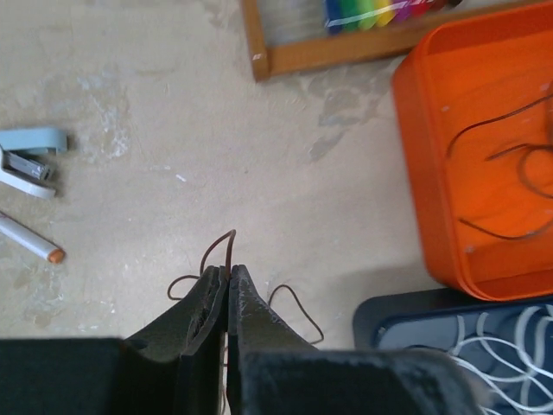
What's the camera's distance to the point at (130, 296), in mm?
Roughly 296 mm.
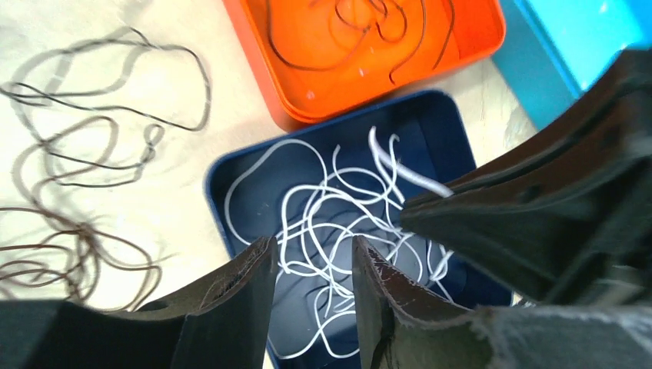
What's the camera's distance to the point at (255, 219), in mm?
Roughly 256 mm.
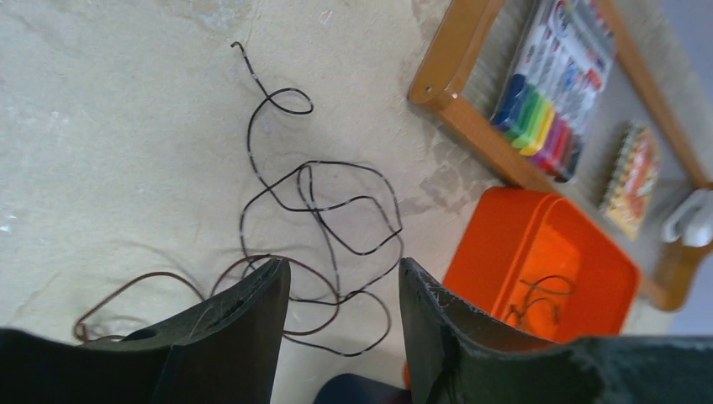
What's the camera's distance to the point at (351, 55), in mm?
Roughly 223 mm.
